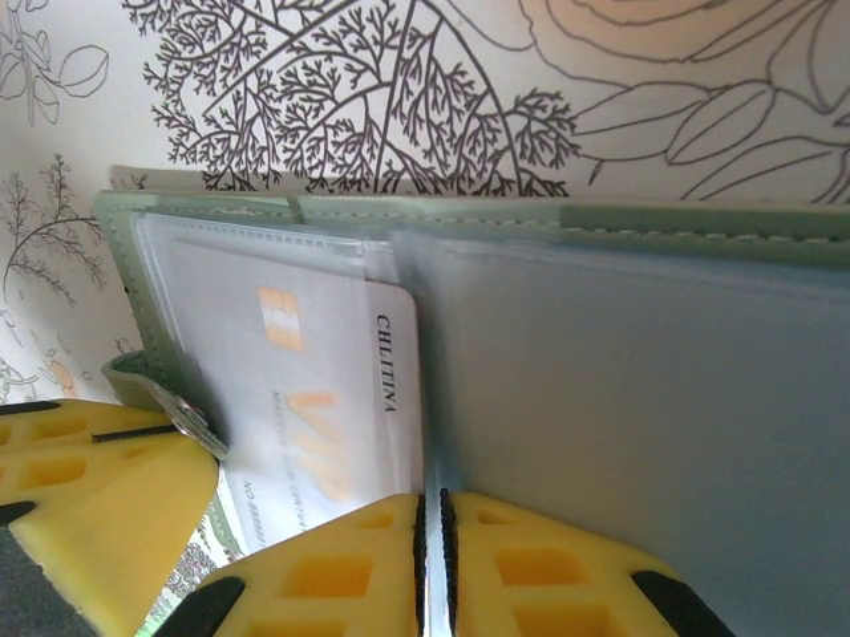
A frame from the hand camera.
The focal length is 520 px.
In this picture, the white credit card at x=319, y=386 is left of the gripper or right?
left
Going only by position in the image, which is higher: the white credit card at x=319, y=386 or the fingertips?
the white credit card at x=319, y=386
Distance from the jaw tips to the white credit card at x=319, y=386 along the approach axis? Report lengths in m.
0.012
